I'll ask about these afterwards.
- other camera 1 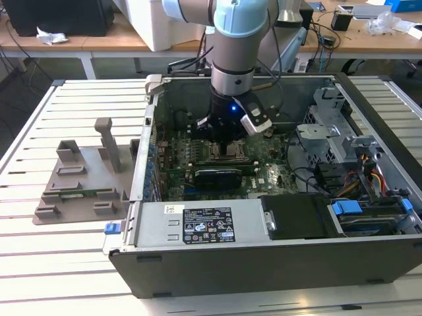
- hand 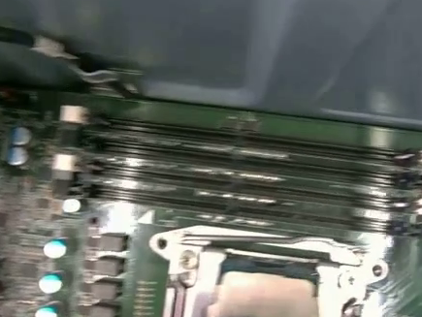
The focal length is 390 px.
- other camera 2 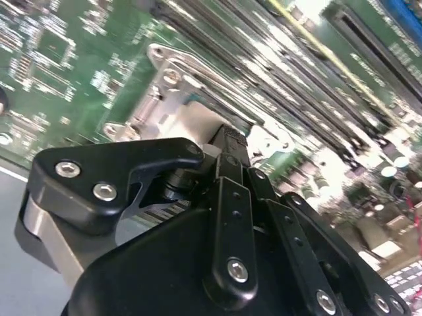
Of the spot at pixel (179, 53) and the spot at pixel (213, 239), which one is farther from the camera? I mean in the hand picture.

spot at pixel (213, 239)

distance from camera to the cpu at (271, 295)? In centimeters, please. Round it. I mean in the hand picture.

16

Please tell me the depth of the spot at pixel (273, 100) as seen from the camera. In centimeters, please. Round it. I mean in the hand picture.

16

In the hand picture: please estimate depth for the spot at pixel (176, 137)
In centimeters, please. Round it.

17

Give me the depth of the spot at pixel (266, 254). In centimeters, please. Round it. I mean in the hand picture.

16

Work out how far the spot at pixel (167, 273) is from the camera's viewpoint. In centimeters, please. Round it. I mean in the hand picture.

17

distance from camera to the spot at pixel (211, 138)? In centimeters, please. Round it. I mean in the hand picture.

17

